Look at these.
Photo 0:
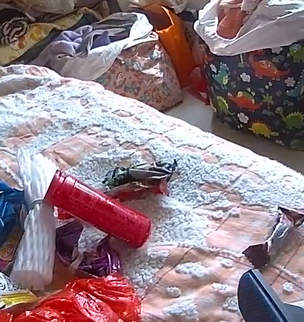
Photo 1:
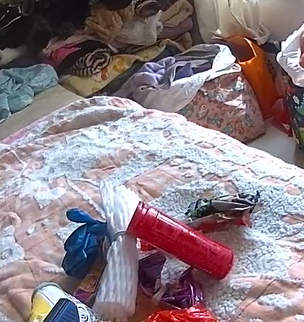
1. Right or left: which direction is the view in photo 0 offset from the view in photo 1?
Right.
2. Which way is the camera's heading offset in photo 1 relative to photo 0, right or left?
Left.
